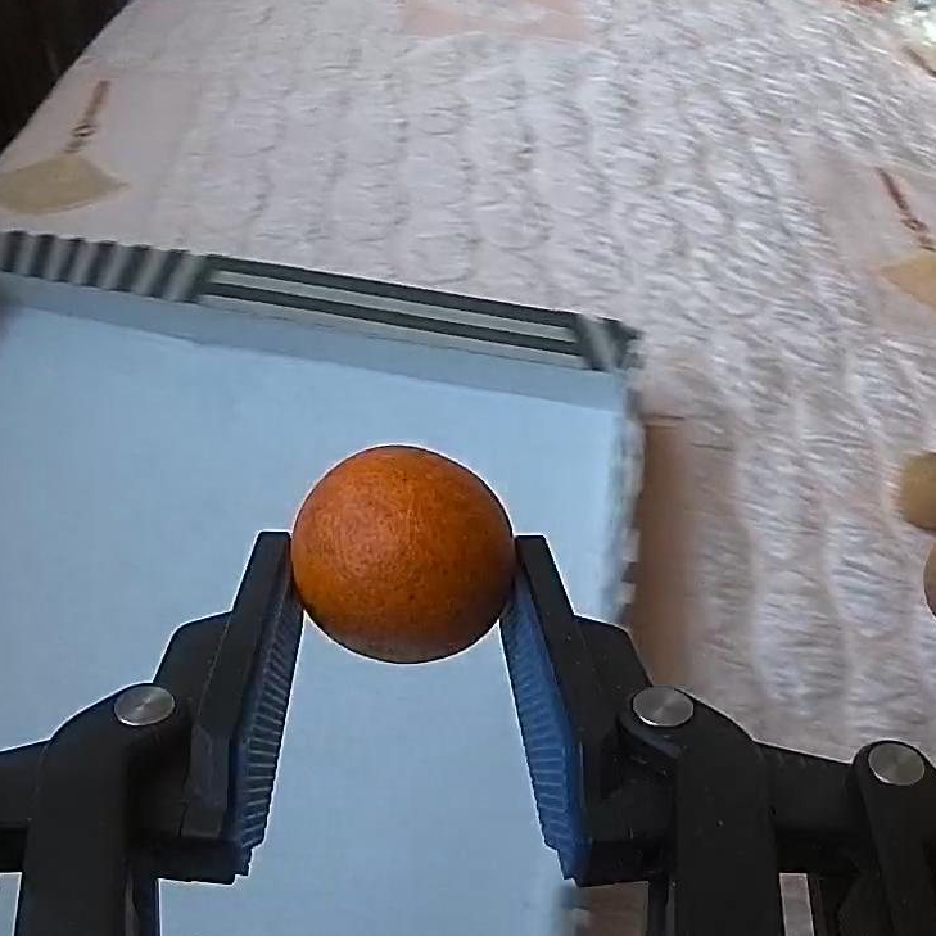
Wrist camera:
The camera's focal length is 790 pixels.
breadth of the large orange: 31mm
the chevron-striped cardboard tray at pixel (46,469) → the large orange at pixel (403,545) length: 159mm
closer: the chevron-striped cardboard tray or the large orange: the large orange
